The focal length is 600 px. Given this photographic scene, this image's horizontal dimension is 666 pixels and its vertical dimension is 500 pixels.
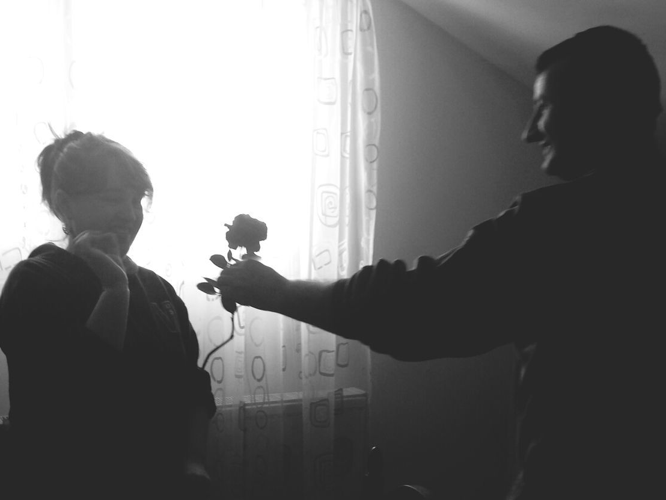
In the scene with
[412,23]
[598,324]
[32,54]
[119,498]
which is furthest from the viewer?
[412,23]

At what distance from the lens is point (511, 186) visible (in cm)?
277

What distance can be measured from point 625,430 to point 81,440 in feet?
2.80

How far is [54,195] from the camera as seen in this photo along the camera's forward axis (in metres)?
1.19

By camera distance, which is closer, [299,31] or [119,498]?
[119,498]

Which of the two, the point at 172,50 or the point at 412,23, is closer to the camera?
the point at 172,50

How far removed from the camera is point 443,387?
2582 millimetres

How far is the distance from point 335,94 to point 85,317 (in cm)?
134

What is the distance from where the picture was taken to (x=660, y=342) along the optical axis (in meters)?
0.73

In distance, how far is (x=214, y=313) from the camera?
198cm

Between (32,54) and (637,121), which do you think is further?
(32,54)

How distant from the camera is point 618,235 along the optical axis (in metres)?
0.75

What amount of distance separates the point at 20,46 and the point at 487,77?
1.88 m

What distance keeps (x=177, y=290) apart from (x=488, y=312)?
1.31m

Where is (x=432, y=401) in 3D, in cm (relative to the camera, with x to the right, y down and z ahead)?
(43, 65, 255)

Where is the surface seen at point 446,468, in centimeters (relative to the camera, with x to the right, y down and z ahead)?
(49, 94, 256)

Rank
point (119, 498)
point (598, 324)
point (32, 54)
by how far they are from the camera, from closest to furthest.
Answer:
point (598, 324), point (119, 498), point (32, 54)

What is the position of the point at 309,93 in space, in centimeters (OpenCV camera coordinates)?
(-8, -56, 212)

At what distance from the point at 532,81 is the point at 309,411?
1.74 meters

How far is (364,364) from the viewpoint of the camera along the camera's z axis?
2.22 metres

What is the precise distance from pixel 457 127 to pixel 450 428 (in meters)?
1.32

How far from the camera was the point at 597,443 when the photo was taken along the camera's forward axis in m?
0.72

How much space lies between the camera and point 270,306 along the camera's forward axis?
94cm
